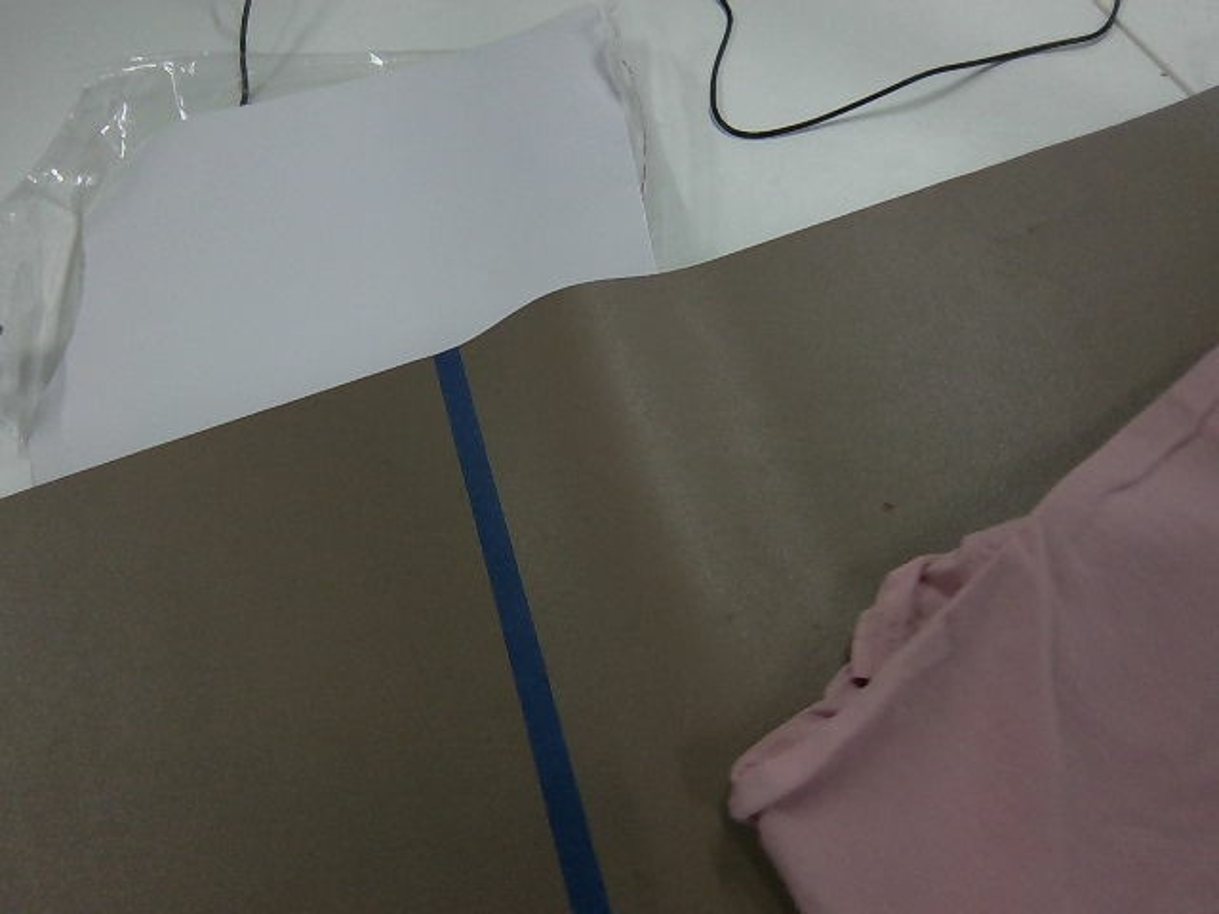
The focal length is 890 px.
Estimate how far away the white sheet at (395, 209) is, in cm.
50.7
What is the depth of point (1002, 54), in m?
0.516
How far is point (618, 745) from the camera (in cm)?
25.2
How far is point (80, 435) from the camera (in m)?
0.461
